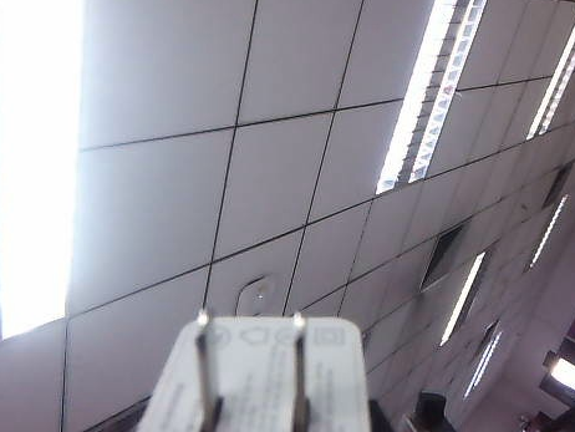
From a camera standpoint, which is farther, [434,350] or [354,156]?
[434,350]

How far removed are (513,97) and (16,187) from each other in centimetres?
335.4

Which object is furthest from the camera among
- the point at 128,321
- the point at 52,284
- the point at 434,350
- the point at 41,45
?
the point at 434,350

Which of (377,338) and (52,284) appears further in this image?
(377,338)

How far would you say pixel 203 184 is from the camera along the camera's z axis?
6.673 feet

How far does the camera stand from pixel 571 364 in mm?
6979

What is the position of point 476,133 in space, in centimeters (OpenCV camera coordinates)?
(125.6, -54.7, 369.0)

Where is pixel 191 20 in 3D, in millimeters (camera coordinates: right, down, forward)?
(-282, -573, 1656)

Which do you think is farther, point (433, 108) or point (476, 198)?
point (476, 198)

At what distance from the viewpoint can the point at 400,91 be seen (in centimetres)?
272.0

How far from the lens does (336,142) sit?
2.532 metres

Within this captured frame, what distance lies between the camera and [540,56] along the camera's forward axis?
152.97 inches

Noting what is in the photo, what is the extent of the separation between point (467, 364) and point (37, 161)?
5.862 m

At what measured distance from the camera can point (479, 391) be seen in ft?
23.642

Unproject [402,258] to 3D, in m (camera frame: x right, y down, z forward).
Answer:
(0.768, 0.283, 3.751)

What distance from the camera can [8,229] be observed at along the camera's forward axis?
1566 mm

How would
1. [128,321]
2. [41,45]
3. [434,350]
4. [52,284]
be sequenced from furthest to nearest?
[434,350] → [128,321] → [52,284] → [41,45]

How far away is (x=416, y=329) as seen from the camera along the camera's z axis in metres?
4.678

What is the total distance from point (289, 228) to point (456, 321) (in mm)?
3363

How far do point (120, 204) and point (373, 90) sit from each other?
51.16 inches

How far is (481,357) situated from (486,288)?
56.04 inches

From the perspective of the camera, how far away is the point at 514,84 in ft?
12.328

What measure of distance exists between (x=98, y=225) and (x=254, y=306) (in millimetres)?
1068
